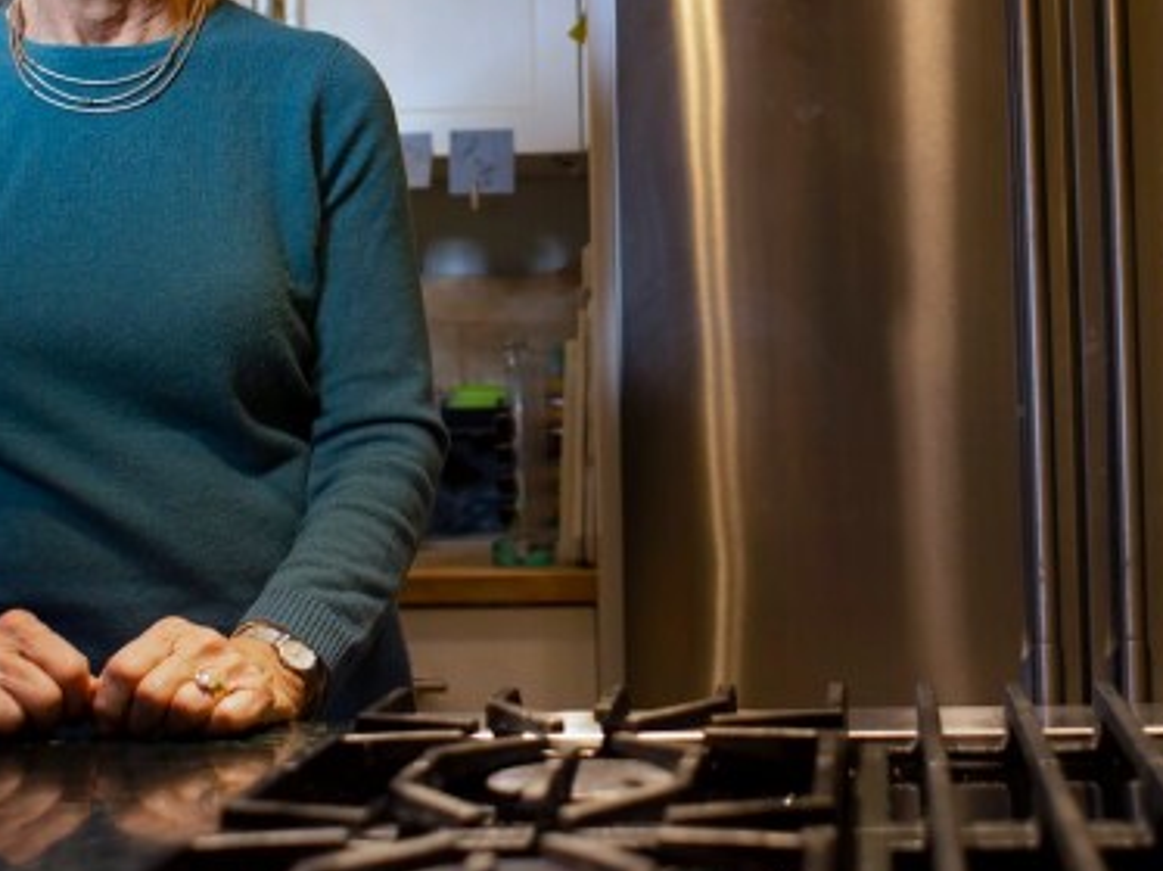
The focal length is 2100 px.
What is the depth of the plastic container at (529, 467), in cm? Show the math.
Edges: (529, 341), (526, 565)
Physical size ≈ 28.6 cm
Size in the image = √((529 - 526)² + (565 - 341)²) = 224 px
Depth = focal length · physical size / size in the image = 2100 · 28.6 / 224 = 268.1 cm
